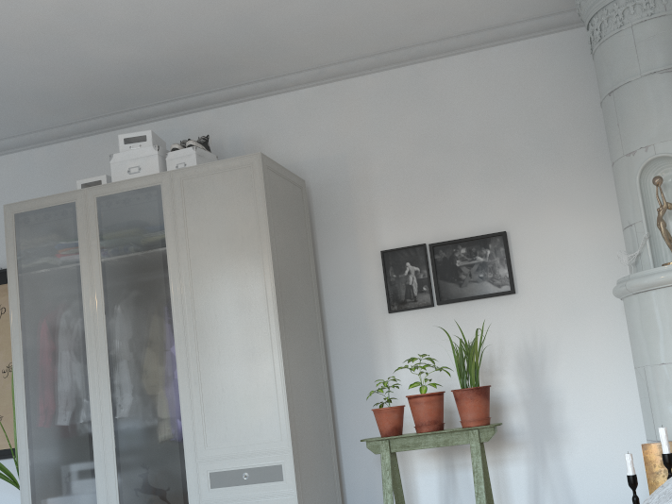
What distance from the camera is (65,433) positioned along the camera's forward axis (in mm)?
6881

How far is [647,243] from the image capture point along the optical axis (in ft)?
11.5

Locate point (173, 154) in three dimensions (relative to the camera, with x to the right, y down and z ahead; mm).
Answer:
(-830, -499, 4363)

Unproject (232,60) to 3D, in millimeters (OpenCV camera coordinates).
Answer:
(-546, -1015, 4527)

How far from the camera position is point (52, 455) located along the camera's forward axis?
6.57 m

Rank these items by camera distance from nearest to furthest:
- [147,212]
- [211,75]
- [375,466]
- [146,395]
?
[375,466] < [211,75] < [146,395] < [147,212]

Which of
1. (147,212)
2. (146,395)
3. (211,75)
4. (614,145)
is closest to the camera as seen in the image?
(614,145)

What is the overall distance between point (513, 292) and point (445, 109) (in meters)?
1.07

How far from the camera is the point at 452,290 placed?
4.38m

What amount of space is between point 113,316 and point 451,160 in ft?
12.0

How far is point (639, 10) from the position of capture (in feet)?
11.8

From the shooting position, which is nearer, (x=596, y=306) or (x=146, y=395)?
(x=596, y=306)

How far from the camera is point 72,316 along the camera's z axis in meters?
7.24

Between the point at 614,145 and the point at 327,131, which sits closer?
the point at 614,145

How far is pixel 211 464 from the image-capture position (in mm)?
3880

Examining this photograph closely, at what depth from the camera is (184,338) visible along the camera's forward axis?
13.2 ft

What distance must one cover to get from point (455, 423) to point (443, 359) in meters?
0.34

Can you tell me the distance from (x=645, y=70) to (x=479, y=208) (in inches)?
45.8

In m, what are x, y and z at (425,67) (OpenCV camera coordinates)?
(0.49, -1.02, 4.62)

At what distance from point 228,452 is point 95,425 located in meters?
0.71

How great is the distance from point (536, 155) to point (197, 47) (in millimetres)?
1830

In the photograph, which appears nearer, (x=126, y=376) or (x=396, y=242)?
(x=396, y=242)

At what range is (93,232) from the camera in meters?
4.25
